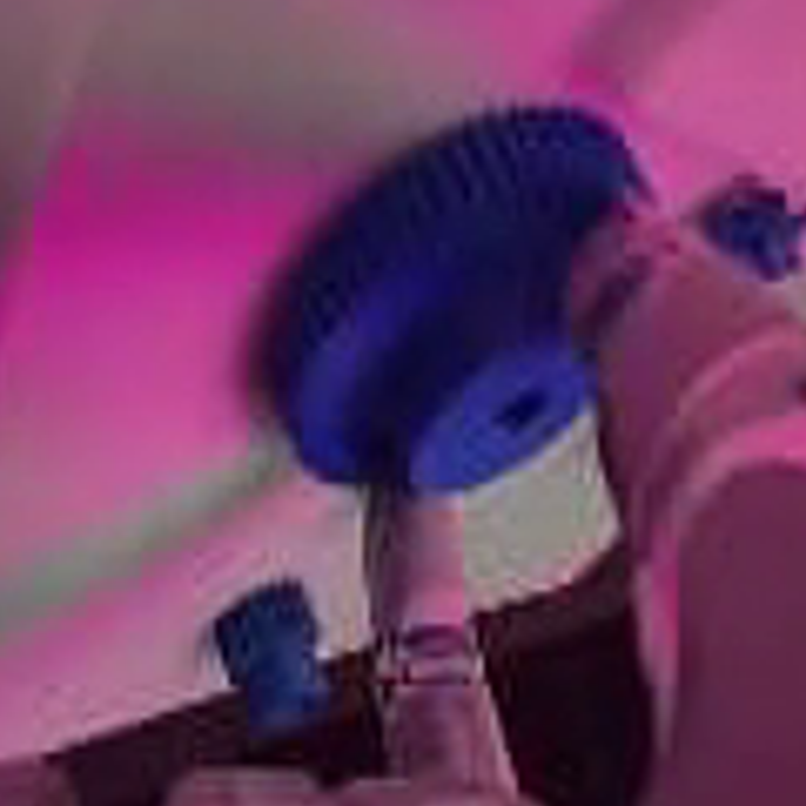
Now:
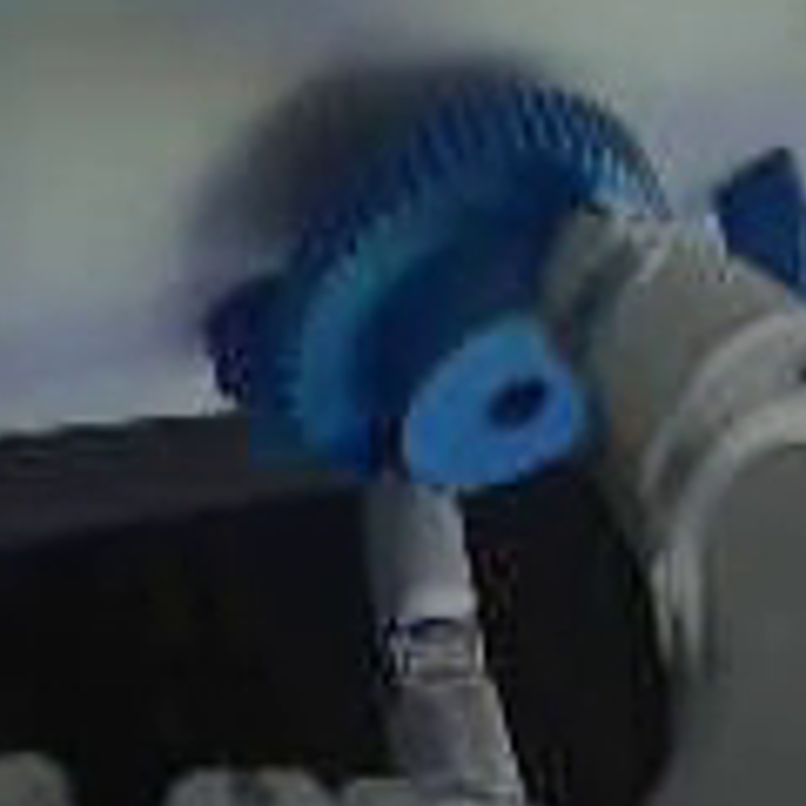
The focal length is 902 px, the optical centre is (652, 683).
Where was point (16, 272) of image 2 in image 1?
[66, 630]
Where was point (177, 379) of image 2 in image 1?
[194, 675]
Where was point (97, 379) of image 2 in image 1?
[130, 689]
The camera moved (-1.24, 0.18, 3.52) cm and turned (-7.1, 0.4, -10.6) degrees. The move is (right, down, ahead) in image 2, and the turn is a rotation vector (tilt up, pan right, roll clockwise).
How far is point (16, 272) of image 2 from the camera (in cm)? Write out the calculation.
Match in image 1: (66, 630)
Lens distortion: too large to triangulate
Depth by eye ≈ 10.2 cm
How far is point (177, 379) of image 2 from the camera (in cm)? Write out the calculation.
Match in image 1: (194, 675)
Lens distortion: too large to triangulate
Depth by eye ≈ 15.7 cm
